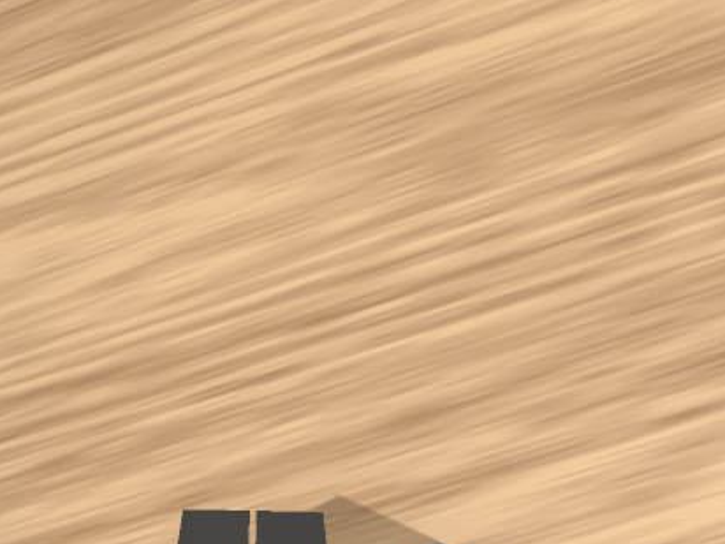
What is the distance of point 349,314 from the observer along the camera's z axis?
166 millimetres

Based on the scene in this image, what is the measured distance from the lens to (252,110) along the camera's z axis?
165 mm

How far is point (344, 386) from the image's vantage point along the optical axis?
0.543ft

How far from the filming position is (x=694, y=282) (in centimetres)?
16.6

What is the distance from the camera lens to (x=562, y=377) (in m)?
0.17

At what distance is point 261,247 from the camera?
0.17 meters

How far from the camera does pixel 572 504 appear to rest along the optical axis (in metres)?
0.17

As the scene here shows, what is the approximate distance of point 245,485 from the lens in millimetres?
165

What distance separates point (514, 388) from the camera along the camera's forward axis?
166 millimetres
